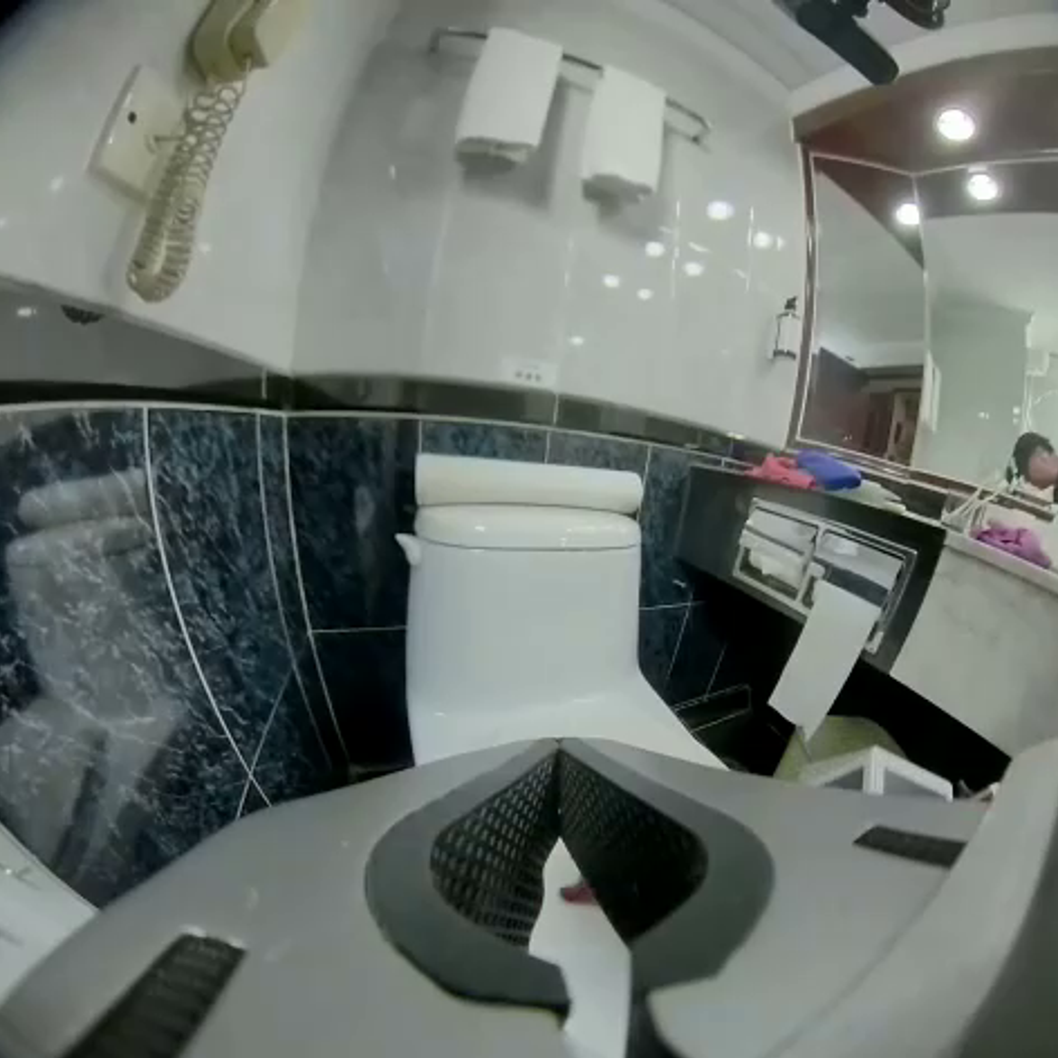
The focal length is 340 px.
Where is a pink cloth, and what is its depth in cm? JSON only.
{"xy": [776, 467], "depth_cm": 69.2}
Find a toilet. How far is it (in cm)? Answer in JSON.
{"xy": [523, 628], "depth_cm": 49.2}
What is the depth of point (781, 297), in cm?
64.9
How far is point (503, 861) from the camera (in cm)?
7.3
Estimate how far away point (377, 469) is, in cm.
52.2
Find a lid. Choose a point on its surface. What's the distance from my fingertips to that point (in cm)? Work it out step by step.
Where the fingertips would meet: pixel (582, 726), depth: about 11.0 cm
Lid: pixel (478, 527), depth: about 44.5 cm
Forward = object depth - fingertip depth = 44.5 - 11.0 = 33.5 cm
Right of the fingertips: about -11.5 cm
Down from the fingertips: about -11.0 cm
Straight-line distance = sqrt(forward^2 + right^2 + down^2) = sqrt(33.5^2 + (-11.5)^2 + (-11.0)^2) = 37.1 cm
